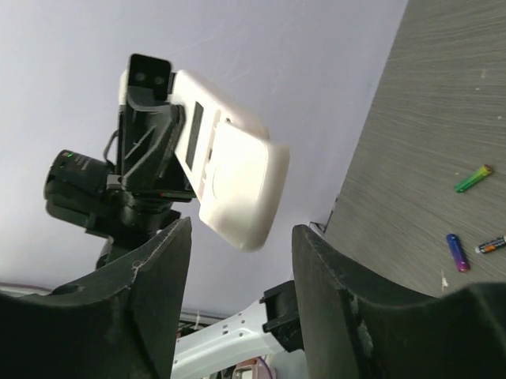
Question: How far do the fingertips need to slide left or right to match up with the green battery near 485,170? I need it in m. Round it. Leave out the unit. Count left as positive.
Answer: -0.25

Question: sideways offset the purple battery near 453,240 vs gripper
I need it in m. Round it. Leave out the unit. Positive means left.
Answer: -0.23

Question: How much reach is still needed along the approach axis to get level with the green battery near 485,170? I need it in m. Round it. Leave out the unit.
Answer: 0.16

Question: The purple battery near 453,240 — how far ahead of the fingertips along the approach axis? I need it in m. Round it. Leave out the unit.
Answer: 0.11

